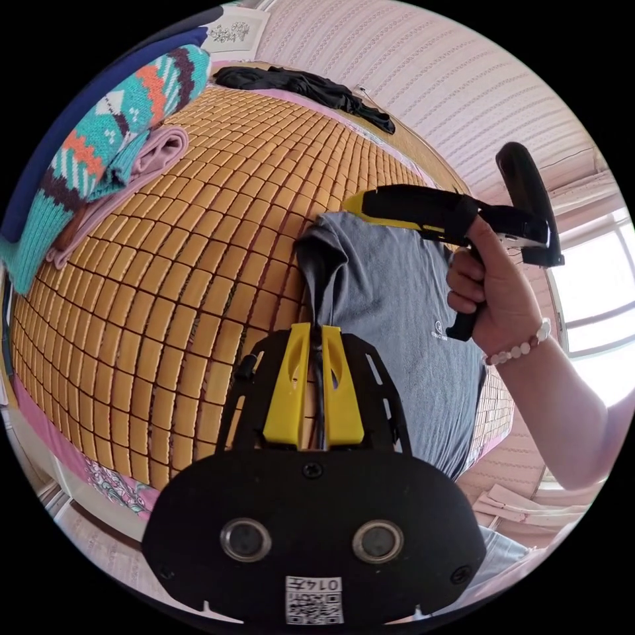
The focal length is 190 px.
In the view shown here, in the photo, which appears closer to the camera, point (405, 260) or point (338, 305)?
point (338, 305)

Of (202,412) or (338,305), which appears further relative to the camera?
(338,305)

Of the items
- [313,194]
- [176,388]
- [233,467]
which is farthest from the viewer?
[313,194]

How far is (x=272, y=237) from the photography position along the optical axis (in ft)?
0.758

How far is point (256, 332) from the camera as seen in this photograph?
201 mm

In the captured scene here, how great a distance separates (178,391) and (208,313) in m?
0.091

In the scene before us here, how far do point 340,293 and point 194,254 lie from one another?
19.7 cm

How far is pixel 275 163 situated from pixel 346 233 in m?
0.189

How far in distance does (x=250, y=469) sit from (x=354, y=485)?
0.031m

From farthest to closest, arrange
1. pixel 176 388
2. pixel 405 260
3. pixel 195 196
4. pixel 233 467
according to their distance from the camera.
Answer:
pixel 405 260 > pixel 195 196 > pixel 176 388 > pixel 233 467

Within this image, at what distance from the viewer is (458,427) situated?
36.5 centimetres

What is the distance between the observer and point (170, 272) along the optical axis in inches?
6.65

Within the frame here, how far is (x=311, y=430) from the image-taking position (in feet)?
0.703

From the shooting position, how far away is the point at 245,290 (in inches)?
8.01

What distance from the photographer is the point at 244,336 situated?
19.4 centimetres

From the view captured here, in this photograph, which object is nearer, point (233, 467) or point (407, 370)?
point (233, 467)

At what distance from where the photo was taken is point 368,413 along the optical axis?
0.069m

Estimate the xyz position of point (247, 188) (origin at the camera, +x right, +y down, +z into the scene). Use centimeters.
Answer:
(-10.9, -20.7, 22.5)

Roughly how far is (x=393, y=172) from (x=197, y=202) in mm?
575

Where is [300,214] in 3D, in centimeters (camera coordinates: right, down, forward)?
(-2.9, -17.0, 25.7)

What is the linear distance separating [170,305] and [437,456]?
22.09 inches

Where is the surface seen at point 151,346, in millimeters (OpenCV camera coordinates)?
(-179, 22, 151)

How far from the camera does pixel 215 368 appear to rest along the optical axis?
177 millimetres
